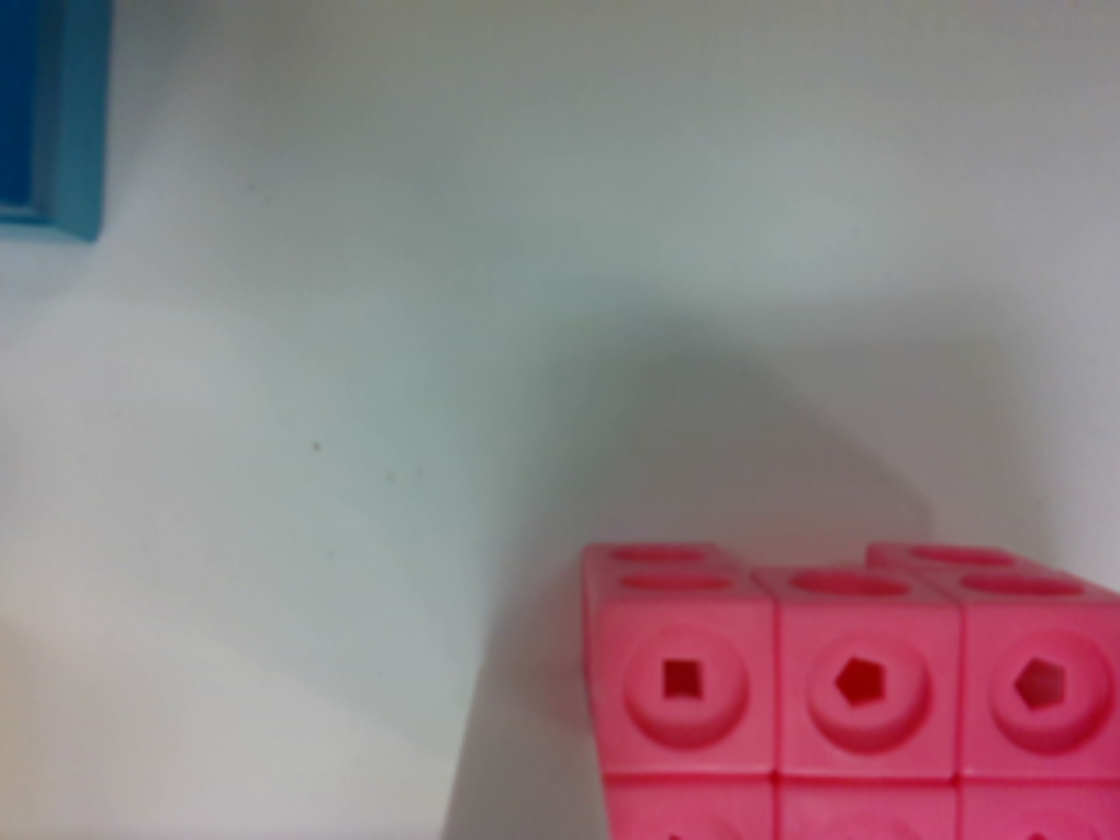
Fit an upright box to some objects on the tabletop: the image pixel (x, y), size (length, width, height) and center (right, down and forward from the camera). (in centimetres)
pink linking cube block: [677, 645]; [2.0, 2.0, 3.9]; [1.1, 2.7, 13.4] cm

